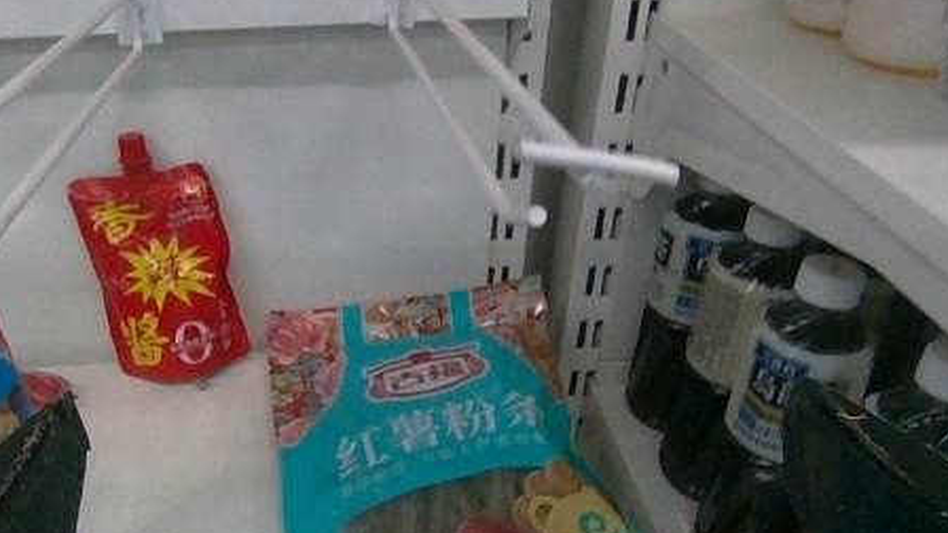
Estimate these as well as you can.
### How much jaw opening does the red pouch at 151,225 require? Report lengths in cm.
Around 8.8 cm, I'd say.

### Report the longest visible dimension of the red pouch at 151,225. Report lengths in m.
Estimated 0.174 m.

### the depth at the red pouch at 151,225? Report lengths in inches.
Around 21.9 in.

